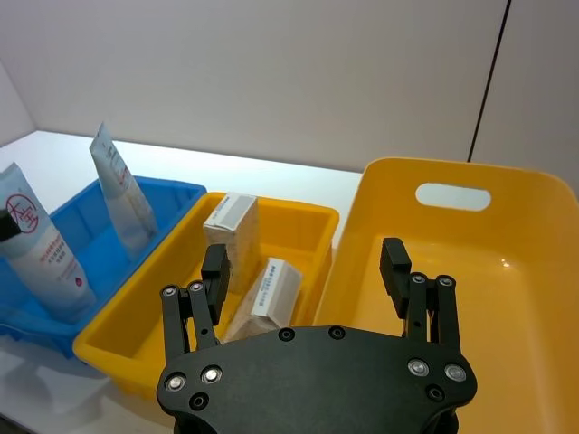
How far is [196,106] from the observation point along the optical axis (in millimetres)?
642

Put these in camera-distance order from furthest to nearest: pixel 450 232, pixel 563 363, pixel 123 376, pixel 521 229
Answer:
pixel 450 232
pixel 521 229
pixel 563 363
pixel 123 376

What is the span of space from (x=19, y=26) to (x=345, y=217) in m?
0.702

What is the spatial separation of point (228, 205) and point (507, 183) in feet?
0.975

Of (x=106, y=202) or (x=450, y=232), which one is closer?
(x=106, y=202)

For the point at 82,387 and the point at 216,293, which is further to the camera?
the point at 82,387

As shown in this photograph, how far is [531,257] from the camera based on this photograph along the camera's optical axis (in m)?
0.385

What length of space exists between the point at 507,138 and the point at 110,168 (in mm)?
499

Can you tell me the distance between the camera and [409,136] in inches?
20.90

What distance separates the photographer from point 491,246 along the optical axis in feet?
1.392

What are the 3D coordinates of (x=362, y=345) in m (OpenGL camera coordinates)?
(0.023, -0.043, -0.117)

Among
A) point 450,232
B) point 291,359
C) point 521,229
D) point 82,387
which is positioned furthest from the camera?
point 450,232

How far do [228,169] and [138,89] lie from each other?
229 millimetres

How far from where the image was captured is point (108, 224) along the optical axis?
518 mm

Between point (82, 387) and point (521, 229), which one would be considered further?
point (521, 229)

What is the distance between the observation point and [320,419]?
3.84 inches

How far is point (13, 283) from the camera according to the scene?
424 millimetres

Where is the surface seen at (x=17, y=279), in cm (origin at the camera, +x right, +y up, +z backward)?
(-33.2, -7.7, -42.8)

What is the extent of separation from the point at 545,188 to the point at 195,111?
0.548 metres

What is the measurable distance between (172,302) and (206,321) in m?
0.019

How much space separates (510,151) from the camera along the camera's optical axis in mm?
489

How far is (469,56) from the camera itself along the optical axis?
435 millimetres

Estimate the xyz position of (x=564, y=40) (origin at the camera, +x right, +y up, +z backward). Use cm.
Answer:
(30.1, 19.5, -38.9)
